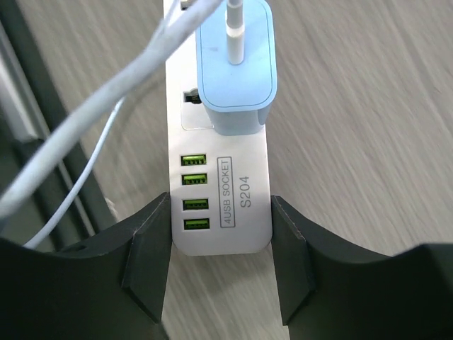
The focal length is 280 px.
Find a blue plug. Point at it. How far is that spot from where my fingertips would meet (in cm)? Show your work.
Where the fingertips would meet: at (222, 203), depth ≈ 14.9 cm
Blue plug: at (236, 93), depth ≈ 9.6 cm
Ahead = object depth - fingertip depth = 9.6 - 14.9 = -5.3 cm
Right of the fingertips ≈ 0.6 cm
Down from the fingertips ≈ -4.4 cm
Distance = √(ahead² + right² + down²) = √((-5.3)² + 0.6² + (-4.4)²) = 6.9 cm
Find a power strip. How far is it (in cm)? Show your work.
Pixel: (219, 173)
Opposite edges: (169, 146), (265, 141)
Apparent size = √((265 - 169)² + (146 - 141)²) = 96 px
True size ≈ 4.8 cm
Depth = focal length × true size / apparent size = 280 × 4.8 / 96 = 14.0 cm
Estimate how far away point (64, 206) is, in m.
0.15
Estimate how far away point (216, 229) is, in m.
0.13
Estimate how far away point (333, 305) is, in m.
0.06
